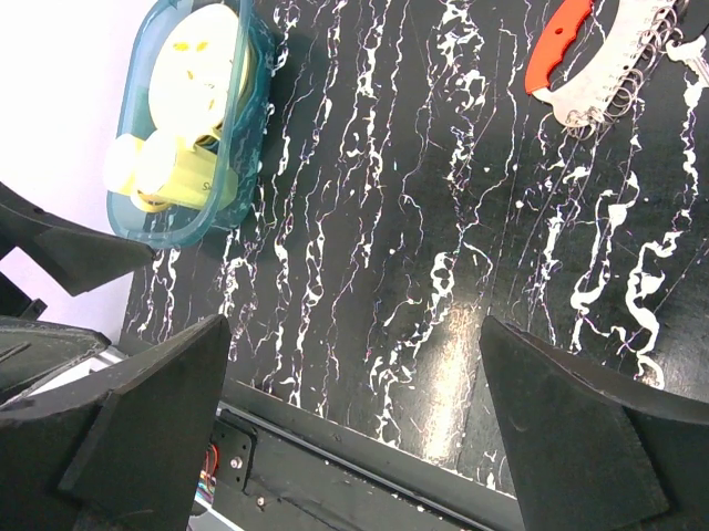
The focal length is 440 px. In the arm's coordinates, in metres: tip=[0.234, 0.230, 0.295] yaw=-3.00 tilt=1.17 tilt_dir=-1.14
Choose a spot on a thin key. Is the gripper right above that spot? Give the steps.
Thin key: pixel (688, 52)
Going straight down, the gripper lands at: (536, 346)
Gap right in the image ≈ 0.138 m
Gap up in the image ≈ 0.228 m
Image right, in the arm's axes = (cos(yaw), sin(yaw)) = (cos(-3.00), sin(-3.00)) = (-0.990, -0.141)
Image up, in the arm's axes = (-sin(yaw), cos(yaw)) = (0.141, -0.990)
Move = gap right × image right + gap up × image up = 0.138 × (-0.990, -0.141) + 0.228 × (0.141, -0.990) = (-0.104, -0.245) m
Goal = tip + move = (0.234, 0.230) + (-0.104, -0.245) = (0.130, -0.015) m
Distance to move = √((-0.104)² + (-0.245)²) = 0.266 m
Lined up (within 0.02 m)? 0.266 ≥ 0.02, so no
